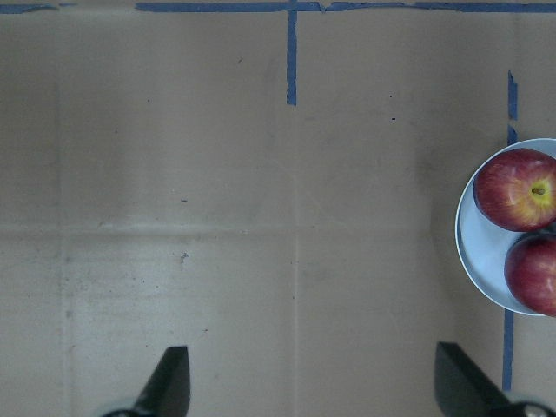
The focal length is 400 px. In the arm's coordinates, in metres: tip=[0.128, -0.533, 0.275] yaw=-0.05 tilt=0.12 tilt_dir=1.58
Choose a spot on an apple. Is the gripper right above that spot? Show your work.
Apple: at (514, 186)
Spot straight below the gripper: (294, 270)
Offset right in the image ≈ 0.197 m
Offset up in the image ≈ 0.081 m
Image right, in the arm's axes = (cos(yaw), sin(yaw)) = (cos(-0.05), sin(-0.05)) = (0.999, -0.050)
Image up, in the arm's axes = (-sin(yaw), cos(yaw)) = (0.050, 0.999)
Move = offset right · image right + offset up · image up = 0.197 · (0.999, -0.050) + 0.081 · (0.050, 0.999) = (0.201, 0.071) m
New position = tip + move = (0.128, -0.533) + (0.201, 0.071) = (0.329, -0.462) m
Distance to move = √(0.201² + 0.071²) = 0.213 m
Lined up (within 0.02 m)? 0.213 ≥ 0.02, so no
